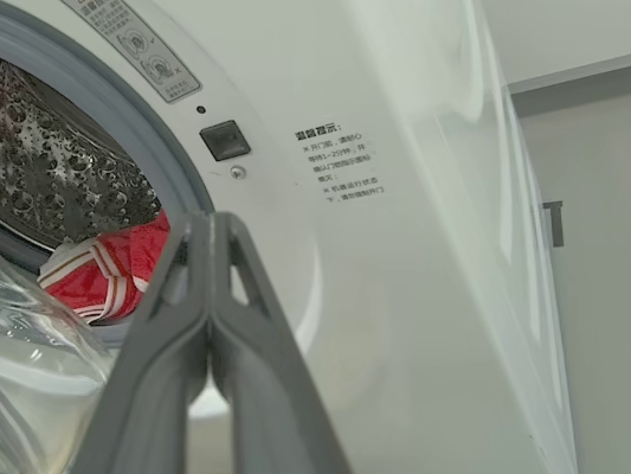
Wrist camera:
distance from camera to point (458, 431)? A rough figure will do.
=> 0.42 meters
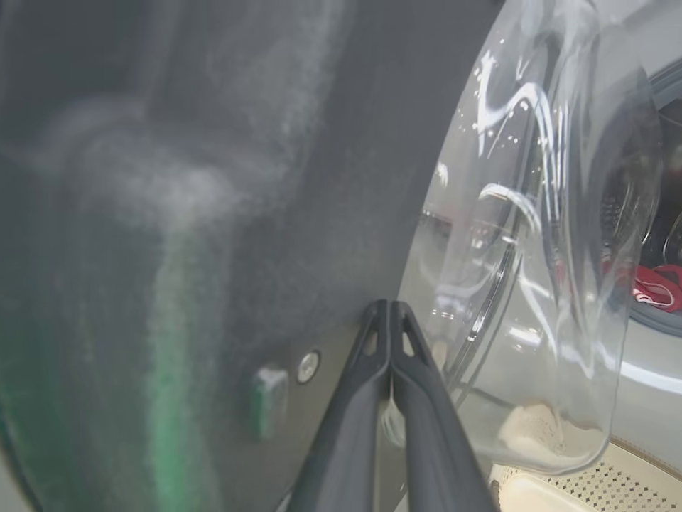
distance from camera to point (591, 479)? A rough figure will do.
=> 0.42 meters
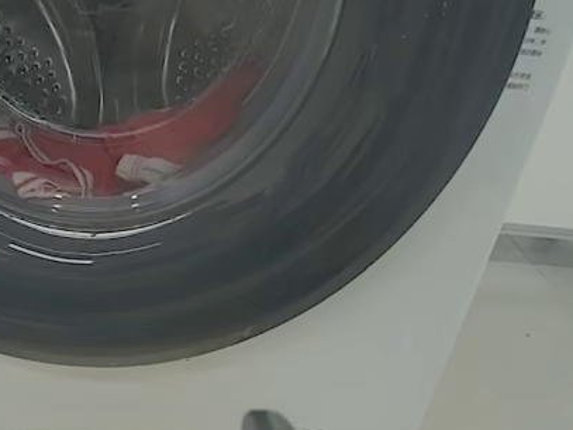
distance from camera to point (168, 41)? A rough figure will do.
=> 0.45 meters
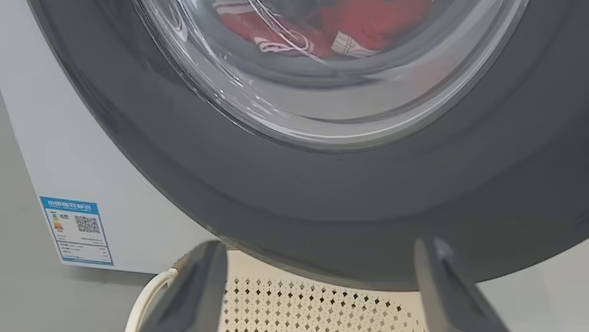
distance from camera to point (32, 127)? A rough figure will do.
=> 0.42 meters
